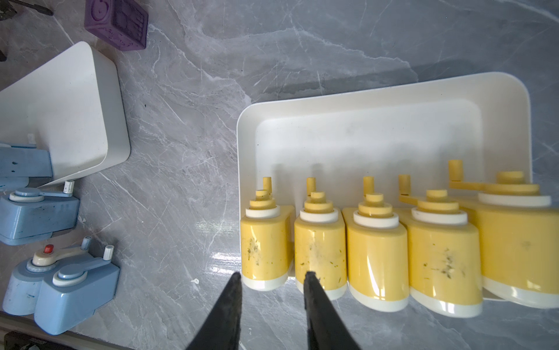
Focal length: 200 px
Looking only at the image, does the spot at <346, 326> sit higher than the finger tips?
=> No.
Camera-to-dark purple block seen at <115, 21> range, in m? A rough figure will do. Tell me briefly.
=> Its depth is about 0.28 m.
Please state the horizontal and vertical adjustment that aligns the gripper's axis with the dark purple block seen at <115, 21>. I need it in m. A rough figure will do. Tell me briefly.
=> Shift 0.23 m to the left and 0.14 m up.
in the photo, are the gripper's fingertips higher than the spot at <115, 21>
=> No.
